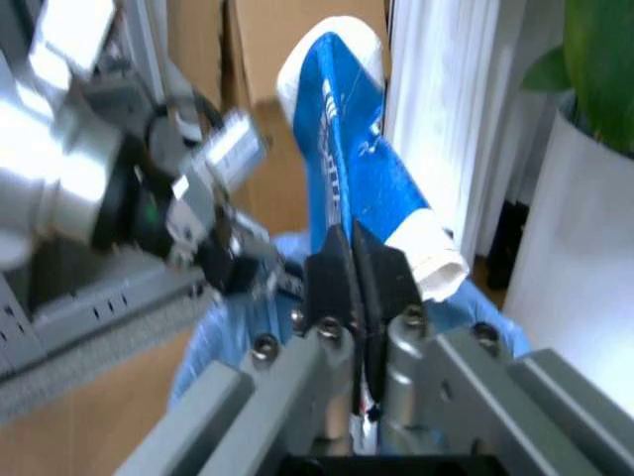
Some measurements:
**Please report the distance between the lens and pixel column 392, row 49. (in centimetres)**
67.1

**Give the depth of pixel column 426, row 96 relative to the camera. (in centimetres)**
61.6

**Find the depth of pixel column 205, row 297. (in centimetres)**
83.9

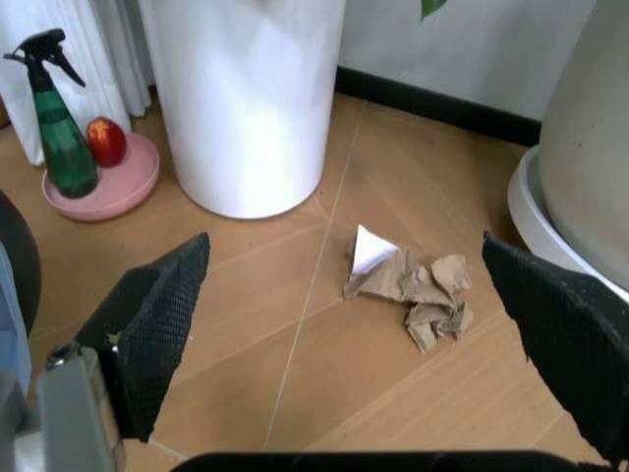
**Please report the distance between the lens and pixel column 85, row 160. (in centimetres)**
60.5

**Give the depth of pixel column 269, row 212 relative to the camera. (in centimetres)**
63.4

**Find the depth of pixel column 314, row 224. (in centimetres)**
64.7

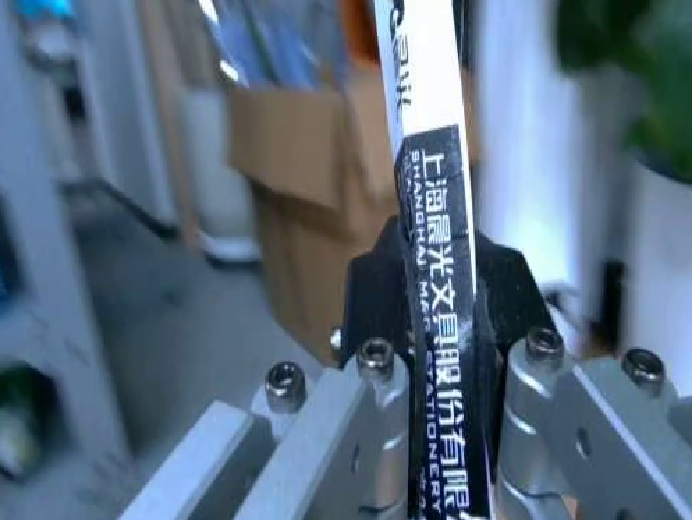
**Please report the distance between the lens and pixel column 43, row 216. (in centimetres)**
66.3

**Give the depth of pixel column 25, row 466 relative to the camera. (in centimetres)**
81.7

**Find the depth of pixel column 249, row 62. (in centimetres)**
121.6

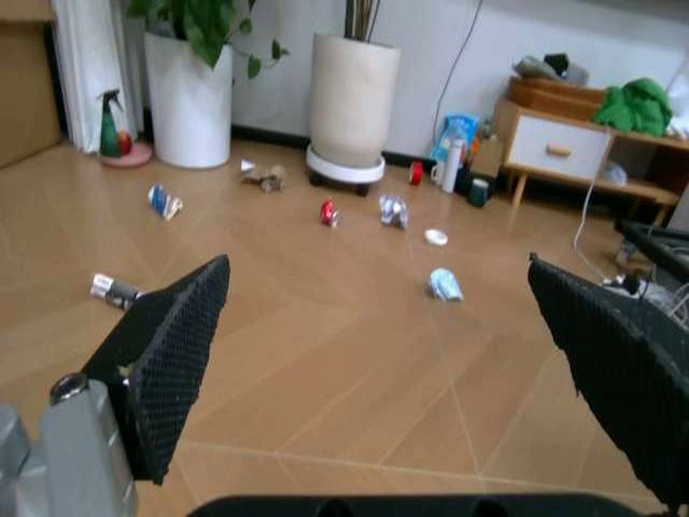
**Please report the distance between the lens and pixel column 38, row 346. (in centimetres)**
74.3

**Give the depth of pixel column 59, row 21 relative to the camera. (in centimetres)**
139.5

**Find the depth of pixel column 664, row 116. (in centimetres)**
171.7

